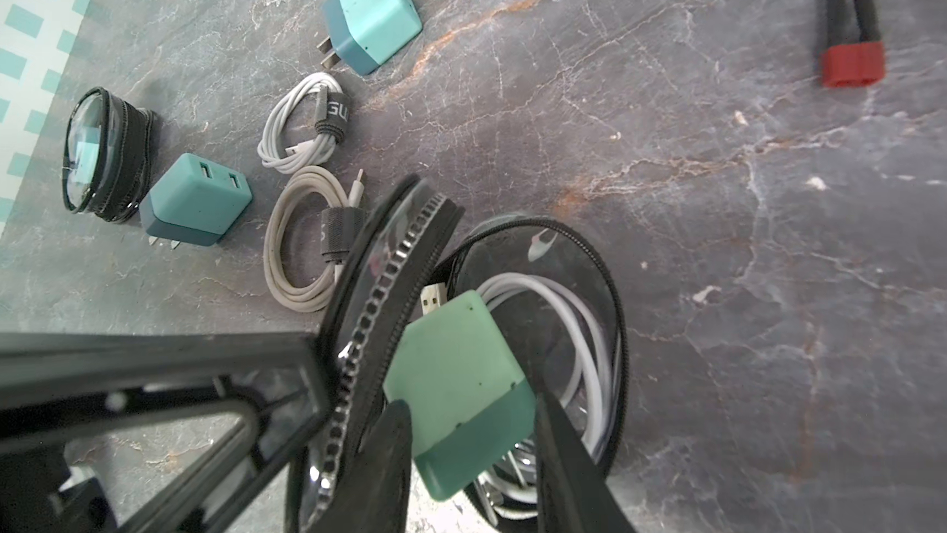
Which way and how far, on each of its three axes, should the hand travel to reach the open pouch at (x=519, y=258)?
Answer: I'd say 0.8 inches right, 0.2 inches up and 2.7 inches forward.
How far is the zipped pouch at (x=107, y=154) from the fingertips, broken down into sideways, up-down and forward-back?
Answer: 11.2 inches left, 0.0 inches up and 8.4 inches forward to get there.
